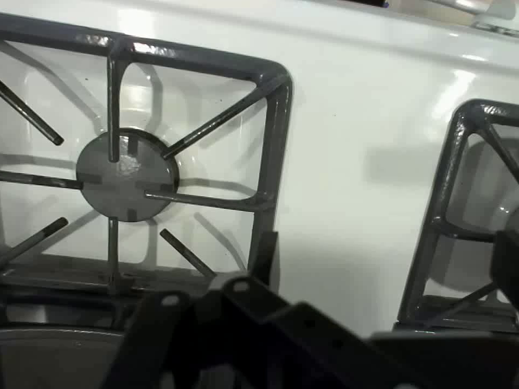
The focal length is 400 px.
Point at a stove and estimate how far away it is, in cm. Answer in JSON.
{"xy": [126, 131], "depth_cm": 34.7}
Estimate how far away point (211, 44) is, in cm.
31.6
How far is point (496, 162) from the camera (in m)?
0.38
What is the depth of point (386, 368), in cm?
7.4
